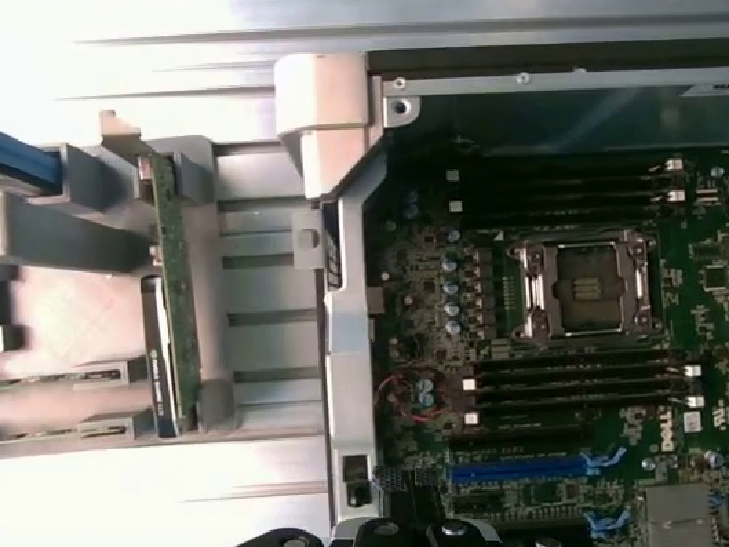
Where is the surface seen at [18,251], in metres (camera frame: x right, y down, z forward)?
(-0.155, -0.010, 0.246)

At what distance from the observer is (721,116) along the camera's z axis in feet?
0.975

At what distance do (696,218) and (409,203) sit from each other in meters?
0.199

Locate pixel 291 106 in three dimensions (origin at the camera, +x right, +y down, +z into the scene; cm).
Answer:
(-2.9, -6.7, 21.9)

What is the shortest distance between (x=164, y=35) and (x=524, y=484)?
0.402m

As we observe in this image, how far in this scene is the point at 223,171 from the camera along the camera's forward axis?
1.267 ft

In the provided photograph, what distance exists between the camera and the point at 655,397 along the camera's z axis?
1.168ft

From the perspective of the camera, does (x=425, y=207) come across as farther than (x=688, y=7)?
No

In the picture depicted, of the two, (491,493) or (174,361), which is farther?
(491,493)

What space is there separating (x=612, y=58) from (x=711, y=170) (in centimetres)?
20.5

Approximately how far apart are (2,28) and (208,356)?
0.278m

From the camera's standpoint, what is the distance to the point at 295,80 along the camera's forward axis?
0.715 ft

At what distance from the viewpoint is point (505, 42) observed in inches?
15.38

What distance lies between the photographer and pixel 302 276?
0.384 meters

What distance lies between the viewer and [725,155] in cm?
36.6

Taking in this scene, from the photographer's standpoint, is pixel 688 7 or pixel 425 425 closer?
pixel 425 425

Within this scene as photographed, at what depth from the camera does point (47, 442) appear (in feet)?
1.209

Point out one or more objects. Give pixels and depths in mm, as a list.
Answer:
- processor socket (584, 287): 360 mm
